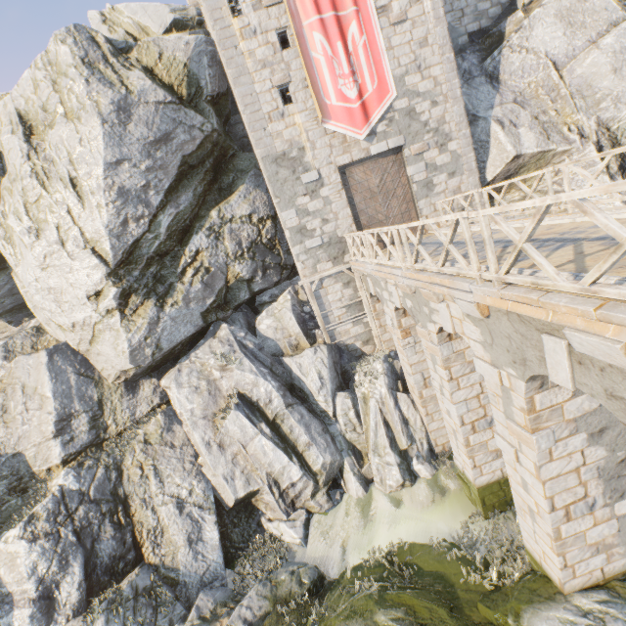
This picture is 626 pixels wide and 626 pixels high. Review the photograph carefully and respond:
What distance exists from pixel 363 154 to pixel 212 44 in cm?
814

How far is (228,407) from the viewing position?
12961 mm

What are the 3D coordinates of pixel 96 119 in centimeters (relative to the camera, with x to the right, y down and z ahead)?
(-834, -744, 1205)

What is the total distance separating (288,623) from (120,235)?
45.9 ft

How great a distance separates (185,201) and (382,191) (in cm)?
870

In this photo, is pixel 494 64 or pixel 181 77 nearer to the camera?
pixel 181 77

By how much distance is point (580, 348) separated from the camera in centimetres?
370

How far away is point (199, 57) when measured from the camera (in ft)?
44.5

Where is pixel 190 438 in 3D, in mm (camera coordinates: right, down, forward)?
(-5230, 5355, 13336)

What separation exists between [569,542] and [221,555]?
35.5ft

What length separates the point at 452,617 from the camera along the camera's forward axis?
276 inches

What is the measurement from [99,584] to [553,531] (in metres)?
13.8

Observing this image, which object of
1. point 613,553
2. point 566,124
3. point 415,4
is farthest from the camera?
point 566,124

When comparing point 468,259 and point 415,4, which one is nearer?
point 468,259

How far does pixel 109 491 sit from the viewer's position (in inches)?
478

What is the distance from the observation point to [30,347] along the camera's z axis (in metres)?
15.3

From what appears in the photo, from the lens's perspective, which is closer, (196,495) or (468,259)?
(468,259)

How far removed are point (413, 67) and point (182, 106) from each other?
980 cm

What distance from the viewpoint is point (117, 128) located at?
1227 cm

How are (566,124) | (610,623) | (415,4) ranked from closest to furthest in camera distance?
(610,623) < (415,4) < (566,124)

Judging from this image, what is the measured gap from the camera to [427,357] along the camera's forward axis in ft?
31.0

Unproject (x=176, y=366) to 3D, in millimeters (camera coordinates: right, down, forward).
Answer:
(-6086, 2378, 13961)

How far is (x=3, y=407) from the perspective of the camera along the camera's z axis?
13773mm
